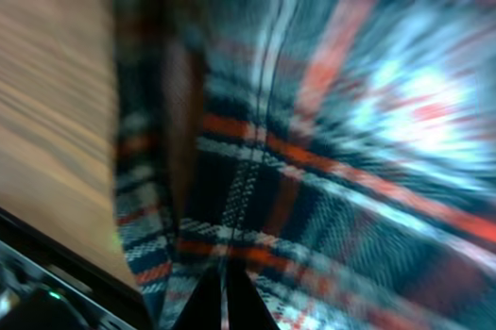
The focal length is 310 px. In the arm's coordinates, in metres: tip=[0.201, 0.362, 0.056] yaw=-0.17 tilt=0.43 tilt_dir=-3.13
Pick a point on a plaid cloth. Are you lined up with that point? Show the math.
Plaid cloth: pixel (362, 189)
Where the gripper would land: (287, 181)
Offset right in the picture ≈ 0.033 m
Offset up in the picture ≈ 0.004 m
Picture right, in the arm's axes = (cos(yaw), sin(yaw)) = (cos(-0.17), sin(-0.17)) = (0.986, -0.169)
Picture up, in the arm's axes = (-sin(yaw), cos(yaw)) = (0.169, 0.986)
Move = offset right × picture right + offset up × picture up = 0.033 × (0.986, -0.169) + 0.004 × (0.169, 0.986) = (0.033, -0.002) m
New position = tip + move = (0.201, 0.362) + (0.033, -0.002) = (0.234, 0.360) m
Length of the move = √(0.033² + (-0.002)²) = 0.033 m
Lined up (within 0.02 m)? 0.033 ≥ 0.02, so no
